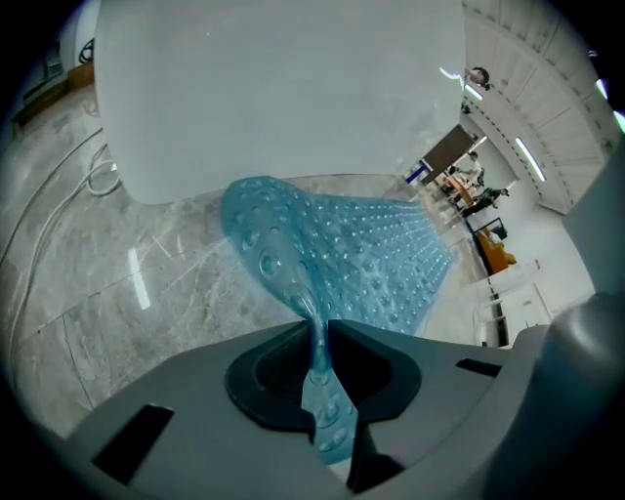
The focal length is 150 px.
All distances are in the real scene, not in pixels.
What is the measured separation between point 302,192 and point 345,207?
11.7cm

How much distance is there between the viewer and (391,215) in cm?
47.6

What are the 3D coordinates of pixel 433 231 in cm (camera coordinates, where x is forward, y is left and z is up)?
(68.3, -63.9, 9.0)

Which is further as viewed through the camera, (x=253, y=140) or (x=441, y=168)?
(x=441, y=168)

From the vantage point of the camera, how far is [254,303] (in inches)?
6.79

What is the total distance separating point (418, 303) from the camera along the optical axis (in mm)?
332

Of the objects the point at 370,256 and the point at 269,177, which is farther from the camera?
the point at 370,256

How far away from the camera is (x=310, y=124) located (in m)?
0.212

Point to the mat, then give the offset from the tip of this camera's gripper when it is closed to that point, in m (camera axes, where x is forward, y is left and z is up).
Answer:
(372,264), offset (0.197, -0.114, 0.019)

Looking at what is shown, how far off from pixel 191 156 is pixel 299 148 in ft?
0.610

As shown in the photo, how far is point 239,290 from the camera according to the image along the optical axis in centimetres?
17.1

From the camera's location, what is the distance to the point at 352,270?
270 millimetres

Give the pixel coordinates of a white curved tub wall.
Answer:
(274, 89)

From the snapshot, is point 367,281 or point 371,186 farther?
point 371,186

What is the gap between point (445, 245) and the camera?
2.397 feet

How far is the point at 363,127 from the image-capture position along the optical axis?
0.941 ft

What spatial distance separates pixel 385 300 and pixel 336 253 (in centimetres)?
14.2

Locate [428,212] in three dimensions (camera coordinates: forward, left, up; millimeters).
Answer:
(834, -747, 240)

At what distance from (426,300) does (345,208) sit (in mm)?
352
